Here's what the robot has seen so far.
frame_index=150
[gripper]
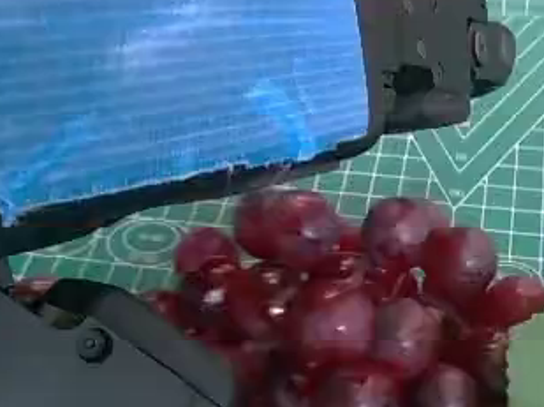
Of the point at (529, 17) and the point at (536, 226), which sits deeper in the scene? The point at (529, 17).
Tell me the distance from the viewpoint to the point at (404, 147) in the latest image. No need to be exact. 249 mm.
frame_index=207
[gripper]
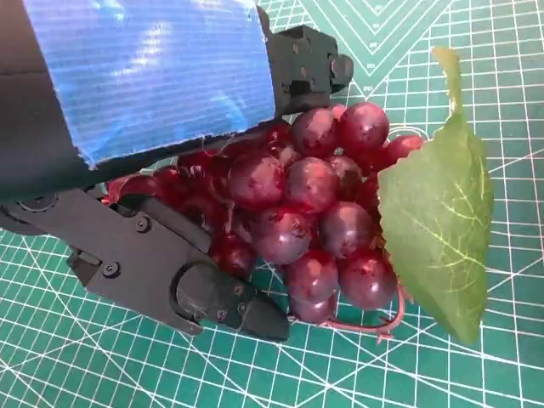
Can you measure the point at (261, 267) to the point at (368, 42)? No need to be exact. 148 mm.
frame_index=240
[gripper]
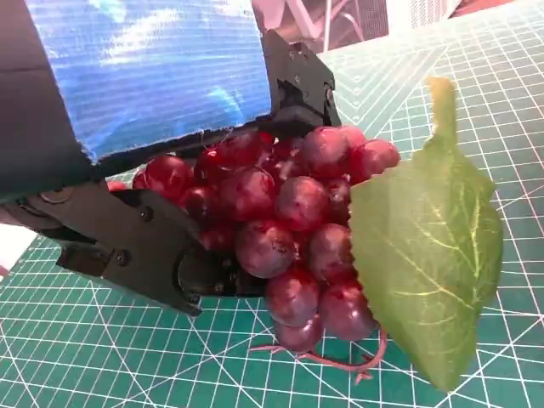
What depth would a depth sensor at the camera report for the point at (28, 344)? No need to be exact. 164 mm.
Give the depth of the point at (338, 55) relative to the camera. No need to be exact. 290 mm.
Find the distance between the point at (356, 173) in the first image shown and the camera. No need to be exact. 243 mm.
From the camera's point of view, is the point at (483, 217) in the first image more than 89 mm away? Yes.
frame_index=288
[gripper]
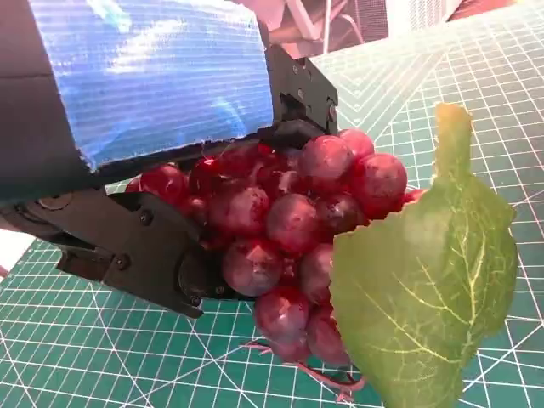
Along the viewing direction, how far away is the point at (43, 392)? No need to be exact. 142 mm.
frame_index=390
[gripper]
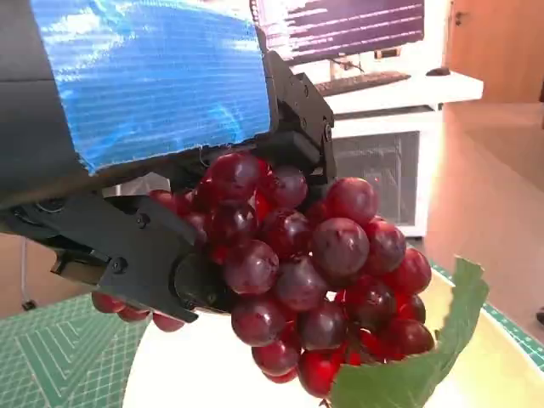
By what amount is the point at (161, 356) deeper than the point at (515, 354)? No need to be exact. 32 mm.
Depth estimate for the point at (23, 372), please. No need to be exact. 304 mm.
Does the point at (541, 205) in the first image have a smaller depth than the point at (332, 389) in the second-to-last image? No.
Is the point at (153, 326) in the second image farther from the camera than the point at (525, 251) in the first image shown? No.
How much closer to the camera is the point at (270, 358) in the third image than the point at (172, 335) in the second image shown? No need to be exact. 27 mm.
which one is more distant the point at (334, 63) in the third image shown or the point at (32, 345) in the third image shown The point at (334, 63) in the third image shown.
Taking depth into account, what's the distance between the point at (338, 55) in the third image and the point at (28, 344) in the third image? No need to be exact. 296 mm.
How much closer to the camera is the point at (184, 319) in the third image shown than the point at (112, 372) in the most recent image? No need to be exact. 148 mm.
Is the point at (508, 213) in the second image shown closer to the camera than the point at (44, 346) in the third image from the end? Yes.
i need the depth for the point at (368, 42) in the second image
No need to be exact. 198 mm.
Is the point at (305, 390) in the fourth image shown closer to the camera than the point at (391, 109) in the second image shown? Yes.
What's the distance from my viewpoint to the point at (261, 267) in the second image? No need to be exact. 150 mm.
